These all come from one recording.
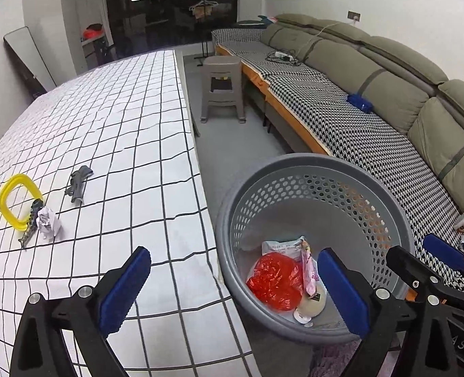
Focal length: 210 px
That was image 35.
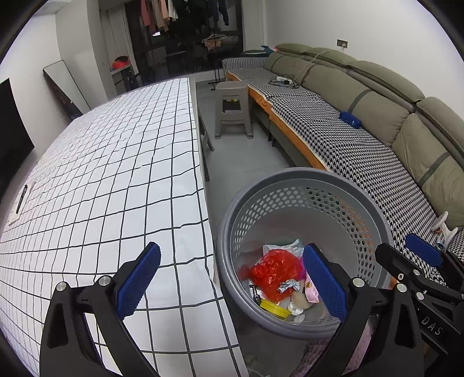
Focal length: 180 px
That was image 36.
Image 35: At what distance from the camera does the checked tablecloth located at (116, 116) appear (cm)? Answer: 35.7
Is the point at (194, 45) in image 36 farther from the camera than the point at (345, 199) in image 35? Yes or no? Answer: Yes.
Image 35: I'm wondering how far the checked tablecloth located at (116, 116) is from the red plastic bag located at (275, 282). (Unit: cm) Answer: 45.0
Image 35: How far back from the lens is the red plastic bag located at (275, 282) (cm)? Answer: 35.4
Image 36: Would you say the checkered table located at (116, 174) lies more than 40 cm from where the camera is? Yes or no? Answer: No.
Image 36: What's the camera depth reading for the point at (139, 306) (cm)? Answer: 14.0
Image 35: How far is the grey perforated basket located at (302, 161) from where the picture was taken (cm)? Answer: 30.7
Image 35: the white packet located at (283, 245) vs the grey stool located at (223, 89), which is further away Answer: grey stool
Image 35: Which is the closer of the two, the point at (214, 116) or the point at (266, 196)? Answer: point at (266, 196)
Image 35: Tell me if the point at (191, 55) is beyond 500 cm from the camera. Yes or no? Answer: No.
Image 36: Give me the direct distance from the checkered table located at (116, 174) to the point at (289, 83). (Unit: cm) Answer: 189.3
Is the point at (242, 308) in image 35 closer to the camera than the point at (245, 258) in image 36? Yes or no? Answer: Yes.
